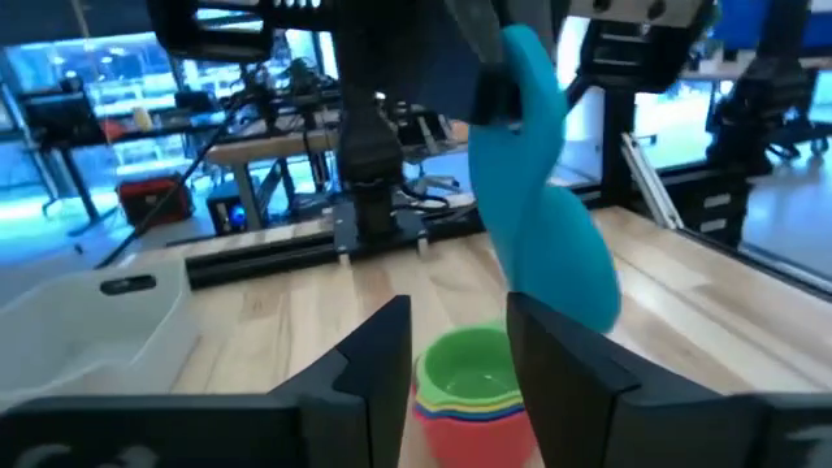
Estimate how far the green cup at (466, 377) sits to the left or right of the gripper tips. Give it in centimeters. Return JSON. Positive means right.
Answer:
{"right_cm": 2.0}
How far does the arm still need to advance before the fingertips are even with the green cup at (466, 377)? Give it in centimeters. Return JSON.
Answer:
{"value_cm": 13.8}
